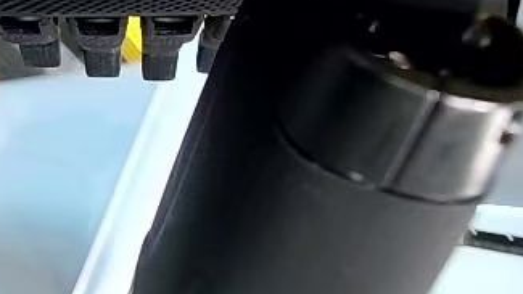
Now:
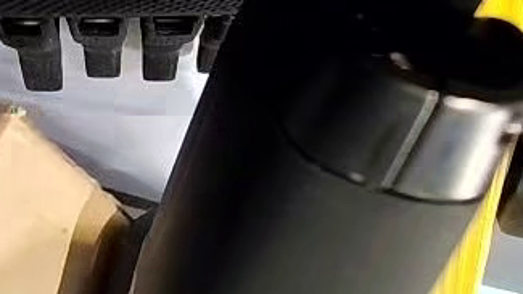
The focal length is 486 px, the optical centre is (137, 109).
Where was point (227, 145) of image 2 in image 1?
on the gripper
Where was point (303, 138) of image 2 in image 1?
on the gripper
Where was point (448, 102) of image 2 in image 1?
on the gripper
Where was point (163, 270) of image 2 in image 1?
on the gripper
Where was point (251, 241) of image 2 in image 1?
on the gripper
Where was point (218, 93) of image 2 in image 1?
on the gripper
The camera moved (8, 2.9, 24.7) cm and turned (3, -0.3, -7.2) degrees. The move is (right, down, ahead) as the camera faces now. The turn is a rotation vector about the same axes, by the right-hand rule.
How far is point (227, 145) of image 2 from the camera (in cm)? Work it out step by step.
In image 1: it moves with the camera, so can't triangulate
Depth ≈ 6.0 cm
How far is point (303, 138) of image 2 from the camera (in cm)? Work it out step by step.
In image 1: it moves with the camera, so can't triangulate
Depth ≈ 5.4 cm
